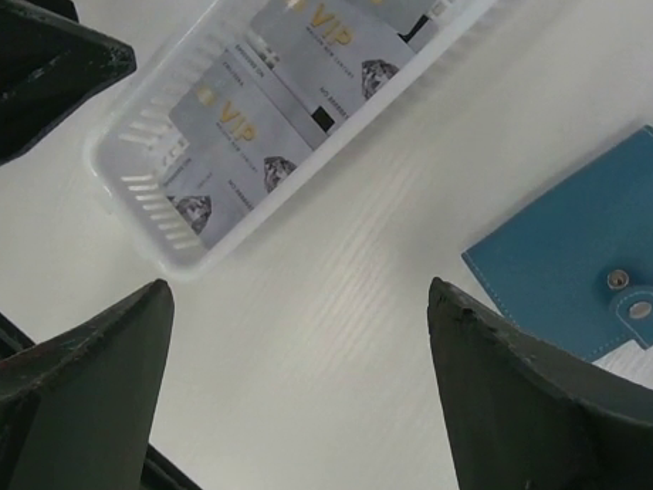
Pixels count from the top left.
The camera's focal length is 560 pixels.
Q: In this picture, how far from the camera is the spot at (466, 271) in m?
A: About 0.292 m.
Q: Report the depth value at the spot at (437, 159). (Unit: m)
A: About 0.291 m.
Q: How far does the spot at (545, 328) lie from the point of view of this shot in m?
A: About 0.266 m.
